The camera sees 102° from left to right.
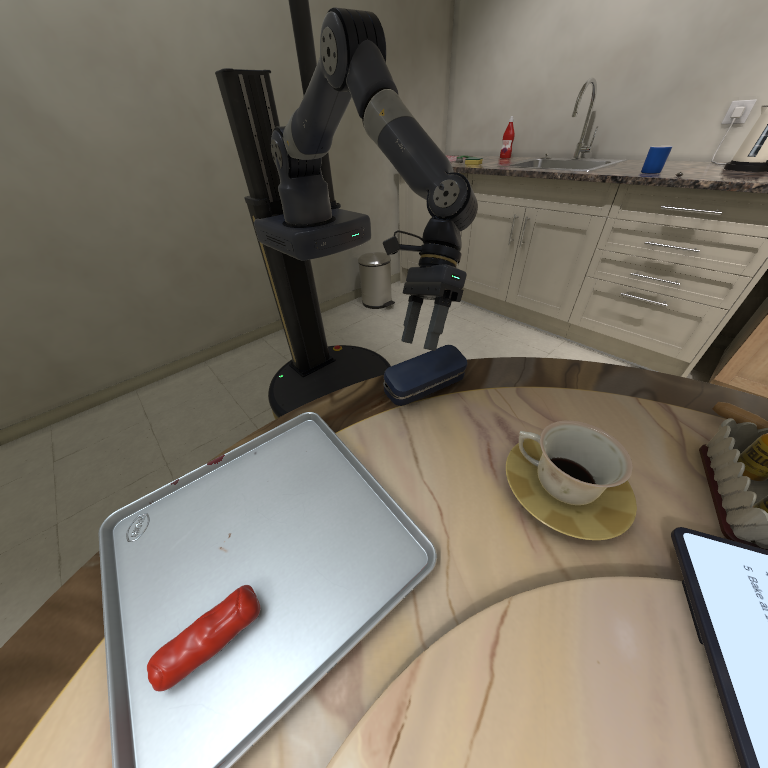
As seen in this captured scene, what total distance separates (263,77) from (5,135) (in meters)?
1.13

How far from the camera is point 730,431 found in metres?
0.42

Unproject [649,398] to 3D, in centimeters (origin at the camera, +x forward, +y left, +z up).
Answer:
(53.6, -45.9, -2.5)

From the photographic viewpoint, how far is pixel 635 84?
5.412ft

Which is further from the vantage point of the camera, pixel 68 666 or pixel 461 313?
pixel 461 313

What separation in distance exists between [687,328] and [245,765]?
2.10 meters

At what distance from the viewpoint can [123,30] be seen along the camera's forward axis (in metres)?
1.24

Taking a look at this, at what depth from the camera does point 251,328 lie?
216.1 centimetres

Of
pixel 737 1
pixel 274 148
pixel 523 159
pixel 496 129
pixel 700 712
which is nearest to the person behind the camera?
pixel 700 712

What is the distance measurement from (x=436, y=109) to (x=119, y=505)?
3165 mm

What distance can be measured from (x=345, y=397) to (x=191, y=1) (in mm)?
1961

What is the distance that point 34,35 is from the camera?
3.655 ft

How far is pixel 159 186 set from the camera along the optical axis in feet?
4.97

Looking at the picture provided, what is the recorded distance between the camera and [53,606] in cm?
33.9

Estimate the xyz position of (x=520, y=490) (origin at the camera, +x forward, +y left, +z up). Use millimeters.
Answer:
(402, -177, -138)

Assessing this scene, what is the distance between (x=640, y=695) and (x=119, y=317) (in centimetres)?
221.3

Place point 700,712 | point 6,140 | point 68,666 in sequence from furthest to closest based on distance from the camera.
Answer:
point 6,140
point 68,666
point 700,712

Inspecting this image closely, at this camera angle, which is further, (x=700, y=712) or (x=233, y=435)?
(x=233, y=435)

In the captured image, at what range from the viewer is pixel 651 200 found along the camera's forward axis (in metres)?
1.39

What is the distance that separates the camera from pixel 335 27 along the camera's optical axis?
49.5cm

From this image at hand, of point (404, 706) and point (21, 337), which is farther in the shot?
point (21, 337)

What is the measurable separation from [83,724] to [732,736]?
1.691ft

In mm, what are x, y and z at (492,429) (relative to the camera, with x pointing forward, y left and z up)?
(500, -175, -73)
